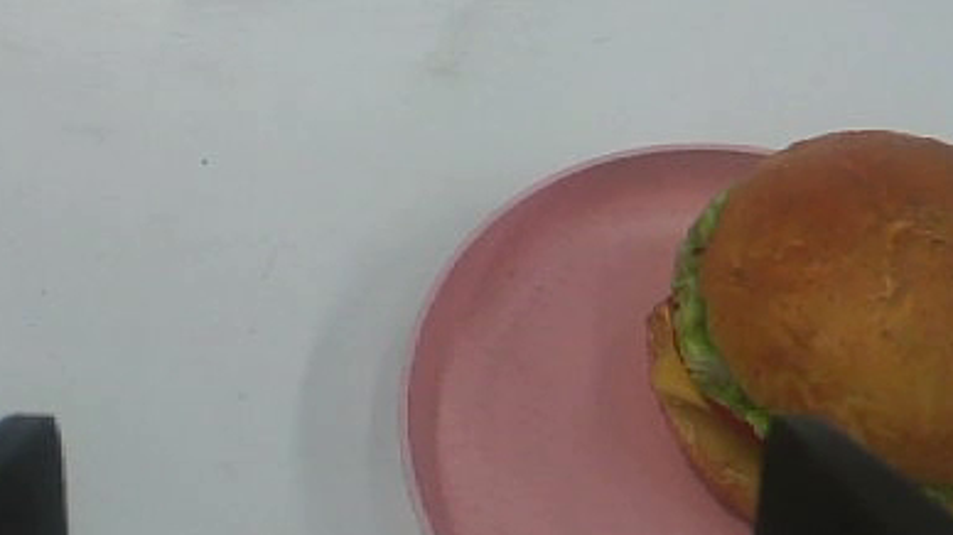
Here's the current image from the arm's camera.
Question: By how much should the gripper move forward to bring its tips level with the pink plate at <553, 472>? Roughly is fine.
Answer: The pink plate at <553, 472>: 22 centimeters.

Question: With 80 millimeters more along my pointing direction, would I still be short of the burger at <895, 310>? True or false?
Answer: true

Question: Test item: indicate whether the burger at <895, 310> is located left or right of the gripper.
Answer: Right!

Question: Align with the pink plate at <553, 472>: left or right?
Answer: Right, that's it.

